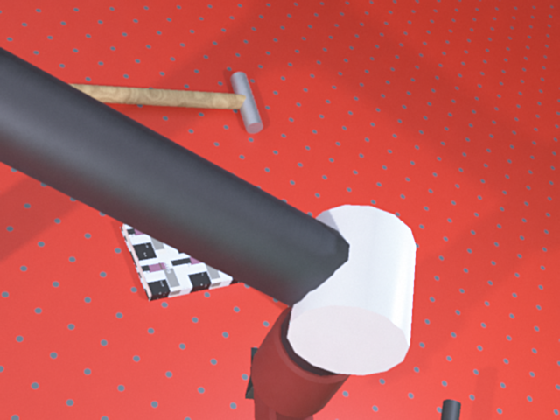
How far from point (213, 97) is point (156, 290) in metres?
0.371

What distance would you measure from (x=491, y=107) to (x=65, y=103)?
122.2cm

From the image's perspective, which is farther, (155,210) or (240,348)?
(240,348)

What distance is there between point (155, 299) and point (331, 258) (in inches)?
21.74

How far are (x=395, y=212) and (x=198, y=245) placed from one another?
82.3 cm

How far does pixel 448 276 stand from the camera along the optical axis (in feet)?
4.111

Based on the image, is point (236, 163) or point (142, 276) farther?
point (236, 163)

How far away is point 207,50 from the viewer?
1376 mm

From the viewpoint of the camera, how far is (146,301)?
1037 millimetres

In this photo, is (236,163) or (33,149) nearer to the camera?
(33,149)

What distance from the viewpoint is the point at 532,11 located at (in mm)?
1858

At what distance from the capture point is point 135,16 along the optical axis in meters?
1.363

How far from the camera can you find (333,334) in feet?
1.753

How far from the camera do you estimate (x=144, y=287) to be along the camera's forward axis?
1.047m

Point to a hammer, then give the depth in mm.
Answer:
(185, 98), 1253 mm

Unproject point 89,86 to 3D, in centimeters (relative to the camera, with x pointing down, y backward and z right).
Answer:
(-18.1, -119.4, -27.9)

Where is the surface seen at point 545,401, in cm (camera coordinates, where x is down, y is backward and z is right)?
(27.4, -117.0, 38.1)

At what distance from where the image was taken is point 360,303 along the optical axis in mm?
510
